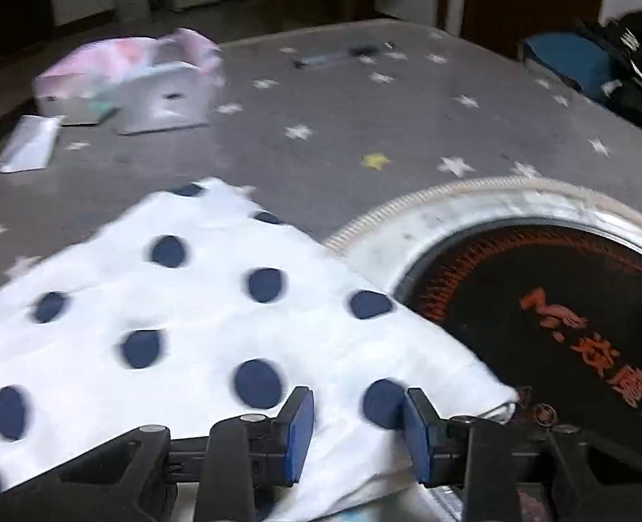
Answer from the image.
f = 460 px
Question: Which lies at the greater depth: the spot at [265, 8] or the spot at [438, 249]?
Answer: The spot at [265, 8]

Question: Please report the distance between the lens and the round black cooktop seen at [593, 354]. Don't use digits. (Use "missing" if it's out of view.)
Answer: Twenty-one centimetres

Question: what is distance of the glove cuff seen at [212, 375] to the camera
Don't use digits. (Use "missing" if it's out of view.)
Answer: missing

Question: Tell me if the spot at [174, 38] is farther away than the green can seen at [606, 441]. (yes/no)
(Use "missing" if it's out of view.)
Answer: missing

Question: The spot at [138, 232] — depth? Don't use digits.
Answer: Twenty-two centimetres

